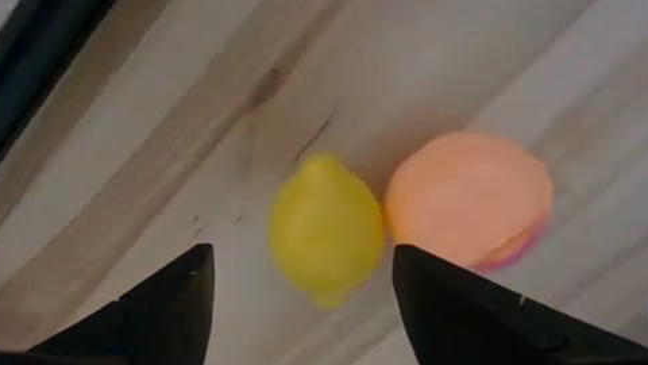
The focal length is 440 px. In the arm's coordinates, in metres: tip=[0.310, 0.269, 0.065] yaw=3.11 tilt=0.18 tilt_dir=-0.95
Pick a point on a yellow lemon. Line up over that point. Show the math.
Yellow lemon: at (327, 214)
Where the gripper would land: (309, 225)
Gap right in the image ≈ 0.006 m
Gap up in the image ≈ 0.003 m
Image right, in the arm's axes = (cos(yaw), sin(yaw)) = (cos(3.11), sin(3.11)) = (-1.000, 0.032)
Image up, in the arm's axes = (-sin(yaw), cos(yaw)) = (-0.032, -1.000)
Move = gap right * image right + gap up * image up = 0.006 * (-1.000, 0.032) + 0.003 * (-0.032, -1.000) = (-0.006, -0.003) m
Goal = tip + move = (0.310, 0.269) + (-0.006, -0.003) = (0.304, 0.266) m
Length of the move = sqrt((-0.006)^2 + (-0.003)^2) = 0.007 m
Lined up already (within 0.02 m)? 0.007 < 0.02, so yes
